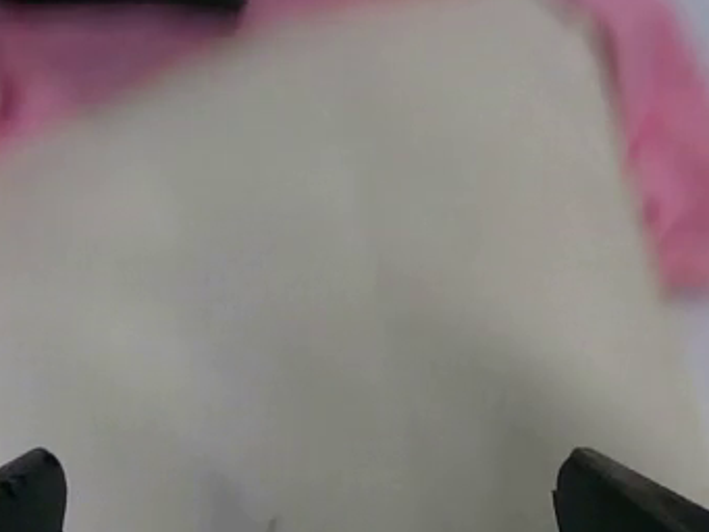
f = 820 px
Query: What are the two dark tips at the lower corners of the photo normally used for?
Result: Grasping and holding objects
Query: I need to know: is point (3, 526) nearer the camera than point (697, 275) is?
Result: yes
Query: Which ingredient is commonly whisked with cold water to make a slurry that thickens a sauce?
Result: Cornstarch
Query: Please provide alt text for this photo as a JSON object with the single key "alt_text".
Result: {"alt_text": "A blurry close view of a pale beige surface with pink cloth near its upper edges and two black gripper tips at the lower corners."}
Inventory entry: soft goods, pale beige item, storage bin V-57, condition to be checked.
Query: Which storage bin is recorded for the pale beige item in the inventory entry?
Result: The recorded storage bin is V-57.
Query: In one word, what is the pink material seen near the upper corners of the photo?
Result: Fabric
